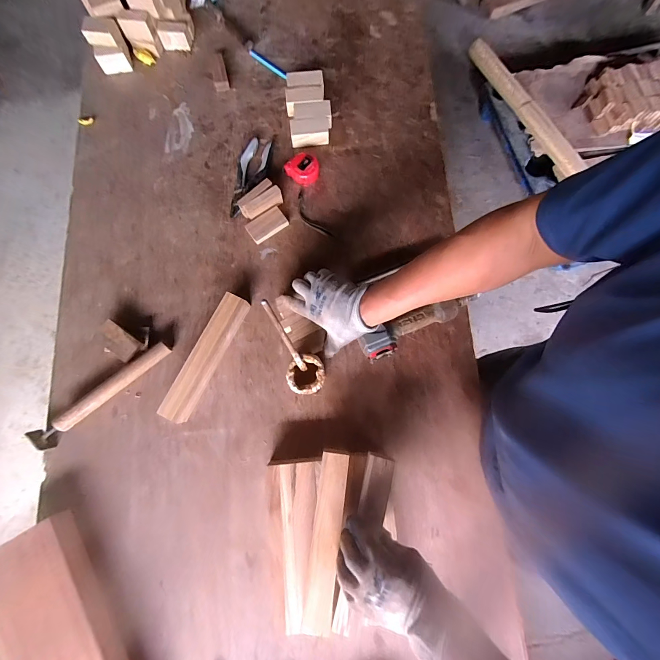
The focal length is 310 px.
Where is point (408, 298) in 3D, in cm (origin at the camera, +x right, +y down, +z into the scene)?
(11.2, -4.6, 44.9)

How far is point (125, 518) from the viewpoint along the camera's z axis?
0.55 metres

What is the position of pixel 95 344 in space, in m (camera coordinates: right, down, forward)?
(-0.451, 0.027, 0.603)

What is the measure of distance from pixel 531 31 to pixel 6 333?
289.0 cm

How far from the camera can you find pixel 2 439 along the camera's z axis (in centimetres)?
124.3

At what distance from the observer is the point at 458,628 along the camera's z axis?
1.178ft

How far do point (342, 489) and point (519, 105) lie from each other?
69.54 inches

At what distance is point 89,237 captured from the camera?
647 mm

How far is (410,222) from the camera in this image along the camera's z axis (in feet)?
2.21

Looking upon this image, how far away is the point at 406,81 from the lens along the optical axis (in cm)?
74.1

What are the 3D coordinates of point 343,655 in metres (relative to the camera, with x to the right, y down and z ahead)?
(0.022, 0.530, 0.510)

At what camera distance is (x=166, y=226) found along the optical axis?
0.66 meters

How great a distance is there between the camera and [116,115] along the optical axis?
707 millimetres

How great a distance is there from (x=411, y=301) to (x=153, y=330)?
496 mm

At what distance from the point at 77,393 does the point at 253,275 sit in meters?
0.39

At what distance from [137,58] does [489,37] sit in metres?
1.83

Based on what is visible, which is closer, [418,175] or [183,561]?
[183,561]

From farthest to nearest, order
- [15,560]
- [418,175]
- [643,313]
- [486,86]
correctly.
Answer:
1. [486,86]
2. [418,175]
3. [15,560]
4. [643,313]

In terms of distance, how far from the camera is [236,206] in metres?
0.67

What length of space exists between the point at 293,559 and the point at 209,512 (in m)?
0.17

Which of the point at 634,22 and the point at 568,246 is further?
the point at 634,22

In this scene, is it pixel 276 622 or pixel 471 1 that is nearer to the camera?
pixel 276 622

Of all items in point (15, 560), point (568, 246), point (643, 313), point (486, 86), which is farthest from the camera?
point (486, 86)
